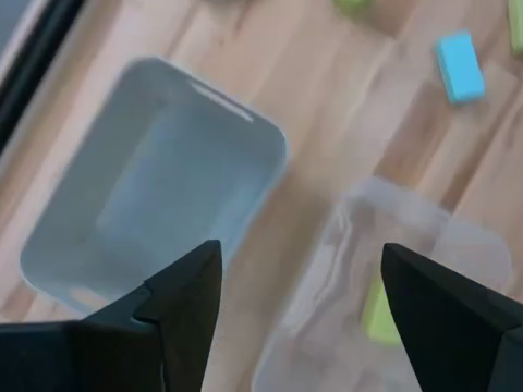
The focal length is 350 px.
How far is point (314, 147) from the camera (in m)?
0.341
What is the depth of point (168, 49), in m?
0.336
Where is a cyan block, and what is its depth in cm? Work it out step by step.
Pixel: (461, 74)
Opposite edges: (450, 34), (469, 100)
Apparent span = sqrt((469 - 450)**2 + (100 - 34)**2) = 69 px
Actual span ~ 6.4 cm
Distance from the camera = focal length * actual span / apparent span = 350 * 6.4 / 69 = 32.5 cm
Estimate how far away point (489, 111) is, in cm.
34.4
